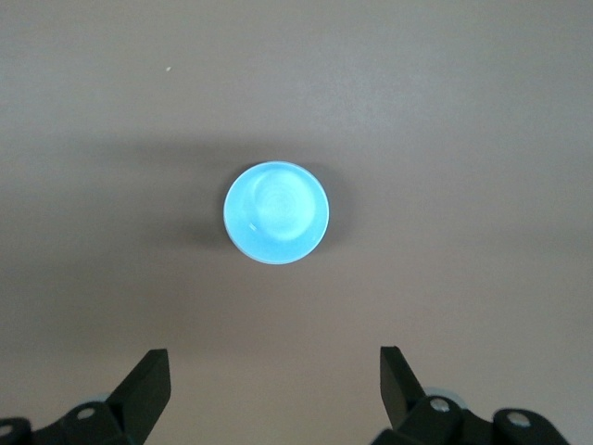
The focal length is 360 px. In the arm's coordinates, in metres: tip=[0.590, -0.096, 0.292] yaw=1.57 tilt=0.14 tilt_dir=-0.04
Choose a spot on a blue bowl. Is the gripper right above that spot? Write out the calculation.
Blue bowl: pixel (276, 208)
Going straight down, the gripper lands at: (288, 209)
Offset right in the picture ~ -0.016 m
Offset up in the picture ~ 0.002 m
Picture right, in the arm's axes = (cos(yaw), sin(yaw)) = (cos(1.57), sin(1.57)) = (0.001, 1.000)
Picture up, in the arm's axes = (-sin(yaw), cos(yaw)) = (-1.000, 0.001)
Move = offset right * picture right + offset up * picture up = -0.016 * (0.001, 1.000) + 0.002 * (-1.000, 0.001) = (-0.002, -0.016) m
New position = tip + move = (0.590, -0.096) + (-0.002, -0.016) = (0.588, -0.112) m
Length of the move = sqrt((-0.002)**2 + (-0.016)**2) = 0.016 m
Lined up (within 0.02 m)? 0.016 < 0.02, so yes
